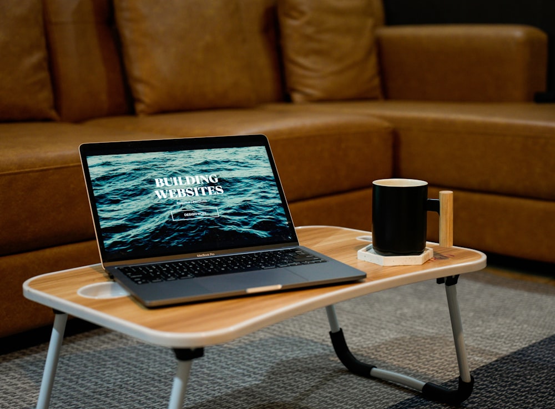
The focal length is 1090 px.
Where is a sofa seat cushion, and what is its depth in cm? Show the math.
Pixel: (291, 143)
Edges: (89, 121), (390, 161)
Apparent span = sqrt((390 - 89)^2 + (161 - 121)^2) = 304 px
Actual span ≈ 68.7 cm
Depth = focal length * actual span / apparent span = 1090 * 68.7 / 304 = 246.3 cm
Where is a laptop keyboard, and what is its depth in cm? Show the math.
Pixel: (219, 265)
Edges: (126, 275), (324, 260)
Apparent span = sqrt((324 - 126)^2 + (275 - 260)^2) = 199 px
Actual span ≈ 26.2 cm
Depth = focal length * actual span / apparent span = 1090 * 26.2 / 199 = 143.5 cm
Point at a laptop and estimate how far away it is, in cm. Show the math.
Pixel: (197, 221)
Edges: (86, 183), (363, 277)
Apparent span = sqrt((363 - 86)^2 + (277 - 183)^2) = 293 px
Actual span ≈ 40.3 cm
Depth = focal length * actual span / apparent span = 1090 * 40.3 / 293 = 149.9 cm
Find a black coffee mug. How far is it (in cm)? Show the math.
Pixel: (404, 216)
Edges: (389, 255), (418, 180)
Apparent span = sqrt((418 - 389)^2 + (255 - 180)^2) = 80 px
Actual span ≈ 11.1 cm
Depth = focal length * actual span / apparent span = 1090 * 11.1 / 80 = 151.2 cm
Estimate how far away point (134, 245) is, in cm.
146.3
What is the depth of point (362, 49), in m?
3.13
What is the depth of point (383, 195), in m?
1.52
